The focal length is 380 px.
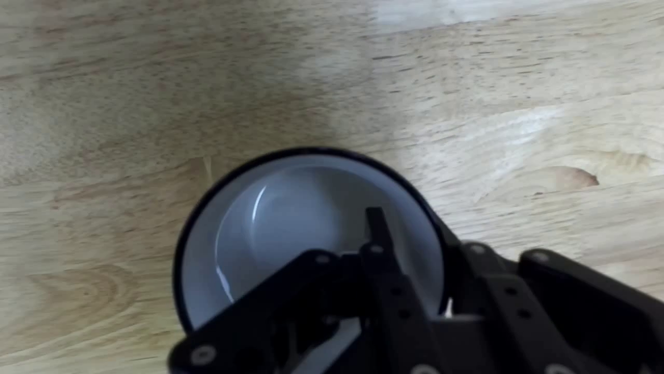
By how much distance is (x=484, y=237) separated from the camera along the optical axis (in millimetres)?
142

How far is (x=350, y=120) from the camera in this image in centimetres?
21.1

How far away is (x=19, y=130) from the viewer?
19.9 cm

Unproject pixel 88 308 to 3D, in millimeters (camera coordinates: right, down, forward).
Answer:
(-140, 68, 217)

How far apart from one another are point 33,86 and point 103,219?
7.6 centimetres

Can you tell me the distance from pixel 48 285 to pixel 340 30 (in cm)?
21.4

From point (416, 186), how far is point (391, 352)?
0.501 ft

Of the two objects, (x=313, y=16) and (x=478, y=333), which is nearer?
(x=478, y=333)

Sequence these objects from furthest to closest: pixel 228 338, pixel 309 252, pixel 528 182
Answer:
pixel 528 182 → pixel 309 252 → pixel 228 338

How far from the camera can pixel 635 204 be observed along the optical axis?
23.2cm

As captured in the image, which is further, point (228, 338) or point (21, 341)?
point (21, 341)

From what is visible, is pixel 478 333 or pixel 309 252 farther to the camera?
pixel 309 252

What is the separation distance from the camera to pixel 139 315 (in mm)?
220

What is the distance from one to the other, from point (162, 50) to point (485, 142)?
0.183 m

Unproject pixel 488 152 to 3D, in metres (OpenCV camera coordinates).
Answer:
(0.089, -0.021, 0.219)

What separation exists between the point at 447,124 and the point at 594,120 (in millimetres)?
87

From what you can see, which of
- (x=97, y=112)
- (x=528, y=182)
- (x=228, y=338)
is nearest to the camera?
(x=228, y=338)

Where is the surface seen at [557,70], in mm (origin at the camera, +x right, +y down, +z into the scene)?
(126, -67, 215)

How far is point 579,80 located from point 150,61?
9.27 inches

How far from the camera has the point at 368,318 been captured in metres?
0.088

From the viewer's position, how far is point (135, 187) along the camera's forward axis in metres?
0.208

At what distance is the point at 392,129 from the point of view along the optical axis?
21.3 cm

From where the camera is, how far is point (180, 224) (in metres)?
0.213
